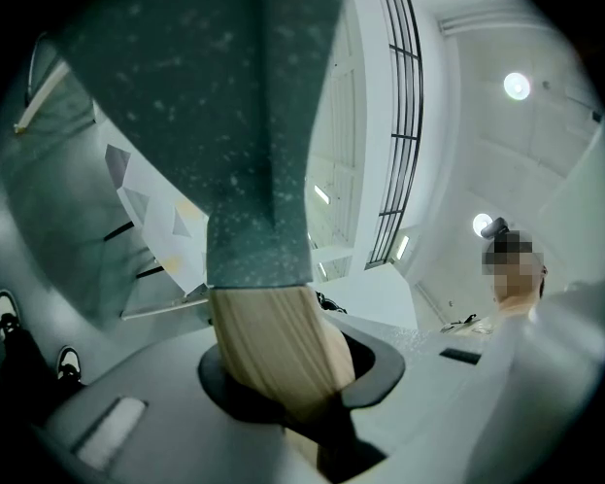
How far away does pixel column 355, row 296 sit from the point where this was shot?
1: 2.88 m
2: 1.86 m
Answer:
1
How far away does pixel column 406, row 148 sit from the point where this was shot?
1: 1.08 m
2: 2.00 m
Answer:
2
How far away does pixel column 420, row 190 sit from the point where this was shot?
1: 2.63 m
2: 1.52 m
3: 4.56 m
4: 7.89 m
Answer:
1
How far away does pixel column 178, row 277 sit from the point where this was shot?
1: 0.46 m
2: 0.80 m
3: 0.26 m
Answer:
3
